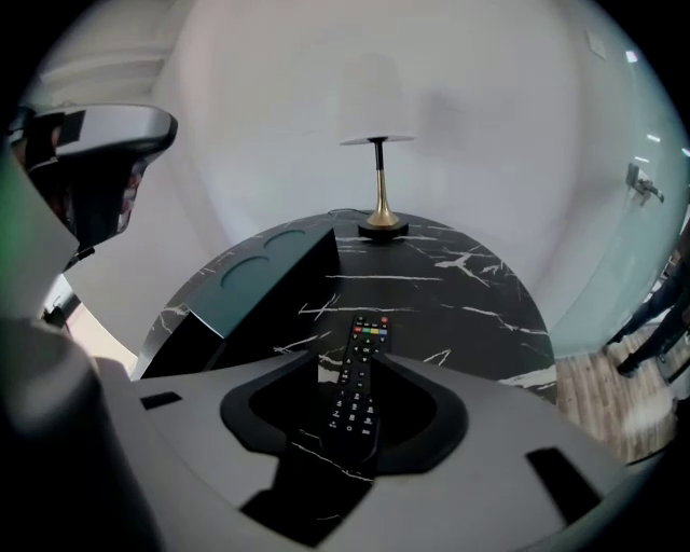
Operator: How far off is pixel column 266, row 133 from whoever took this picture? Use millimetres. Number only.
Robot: 460
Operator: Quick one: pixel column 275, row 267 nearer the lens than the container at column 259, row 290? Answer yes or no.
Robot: No.
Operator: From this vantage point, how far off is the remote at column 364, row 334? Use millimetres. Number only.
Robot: 172
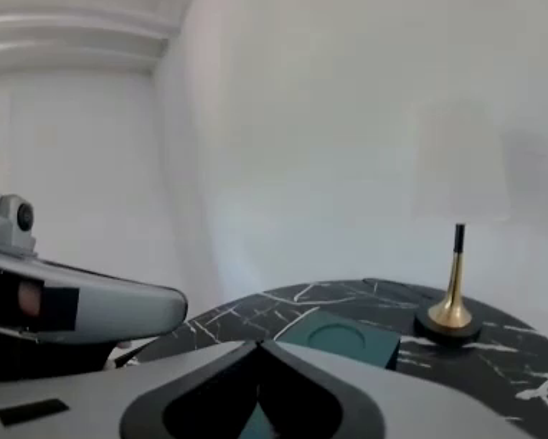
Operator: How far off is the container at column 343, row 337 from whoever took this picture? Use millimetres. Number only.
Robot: 272
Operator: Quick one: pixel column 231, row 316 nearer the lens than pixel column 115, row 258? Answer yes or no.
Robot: Yes.
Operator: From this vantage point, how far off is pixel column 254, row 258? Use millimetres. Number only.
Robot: 893
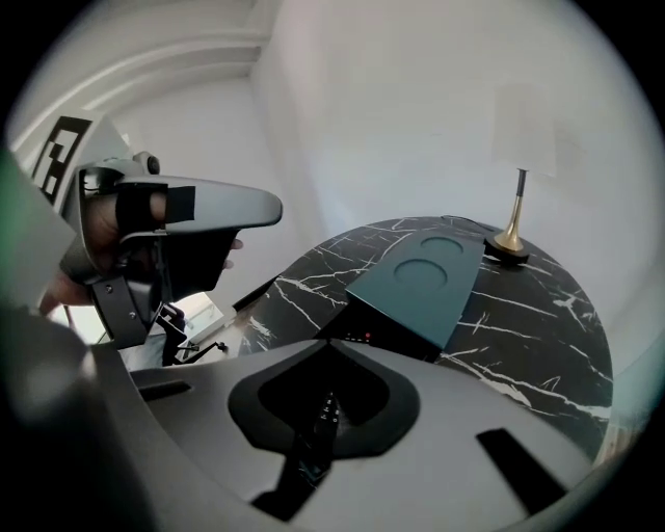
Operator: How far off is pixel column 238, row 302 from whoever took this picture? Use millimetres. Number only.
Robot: 1388
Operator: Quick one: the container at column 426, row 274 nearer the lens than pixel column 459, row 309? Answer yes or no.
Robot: No.
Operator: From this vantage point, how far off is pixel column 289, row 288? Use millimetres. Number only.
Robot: 380
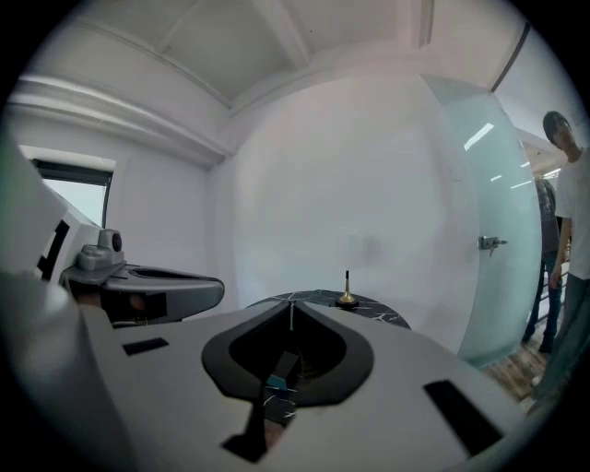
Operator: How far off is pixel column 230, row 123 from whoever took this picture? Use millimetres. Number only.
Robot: 1383
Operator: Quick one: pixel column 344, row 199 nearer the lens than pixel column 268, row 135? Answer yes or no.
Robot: Yes.
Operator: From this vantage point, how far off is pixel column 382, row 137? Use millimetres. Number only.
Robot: 749
